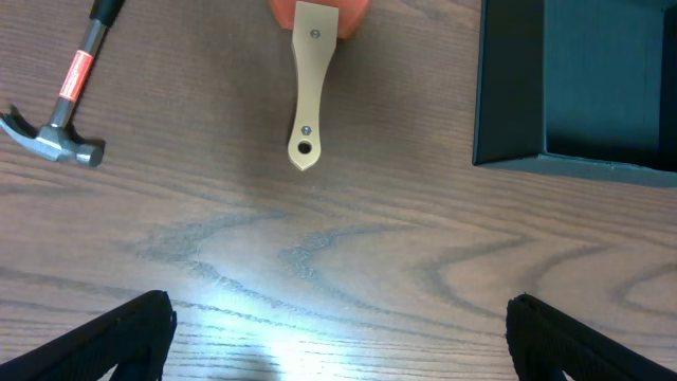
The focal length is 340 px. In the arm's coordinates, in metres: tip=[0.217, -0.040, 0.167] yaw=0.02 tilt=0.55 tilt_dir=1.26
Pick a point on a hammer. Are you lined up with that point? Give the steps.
Hammer: at (53, 144)
Where the gripper would land: (296, 246)
Error right in the picture ~ -0.167 m
Error up in the picture ~ 0.071 m
Picture right, in the arm's axes = (cos(yaw), sin(yaw)) = (cos(0.02), sin(0.02)) = (1.000, 0.020)
Picture up, in the arm's axes = (-sin(yaw), cos(yaw)) = (-0.020, 1.000)
Move = error right * picture right + error up * picture up = -0.167 * (1.000, 0.020) + 0.071 * (-0.020, 1.000) = (-0.168, 0.068) m
Goal = tip + move = (0.217, -0.040) + (-0.168, 0.068) = (0.049, 0.028) m
Distance to move = sqrt((-0.168)**2 + 0.068**2) = 0.181 m
Lined up (within 0.02 m)? 0.181 >= 0.02, so no
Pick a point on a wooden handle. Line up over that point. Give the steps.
Wooden handle: at (315, 21)
Where the gripper would land: (296, 246)
Error right in the picture ~ 0.010 m
Error up in the picture ~ 0.174 m
Picture right, in the arm's axes = (cos(yaw), sin(yaw)) = (cos(0.02), sin(0.02)) = (1.000, 0.020)
Picture up, in the arm's axes = (-sin(yaw), cos(yaw)) = (-0.020, 1.000)
Move = error right * picture right + error up * picture up = 0.010 * (1.000, 0.020) + 0.174 * (-0.020, 1.000) = (0.007, 0.174) m
Goal = tip + move = (0.217, -0.040) + (0.007, 0.174) = (0.224, 0.134) m
Distance to move = sqrt(0.007**2 + 0.174**2) = 0.174 m
Lined up already (within 0.02 m)? 0.174 >= 0.02, so no
